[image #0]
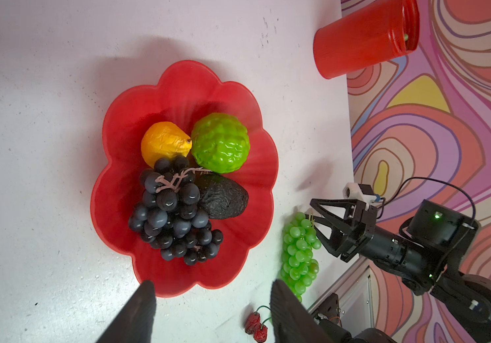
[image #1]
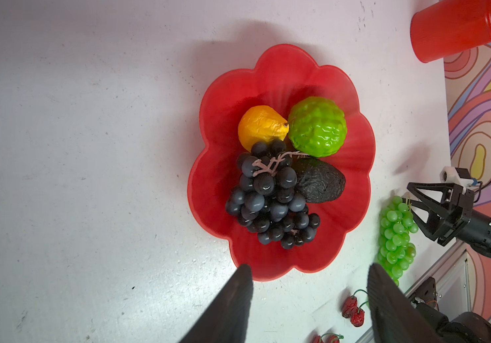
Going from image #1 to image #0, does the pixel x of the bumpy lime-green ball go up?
no
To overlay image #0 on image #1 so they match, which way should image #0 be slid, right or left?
right
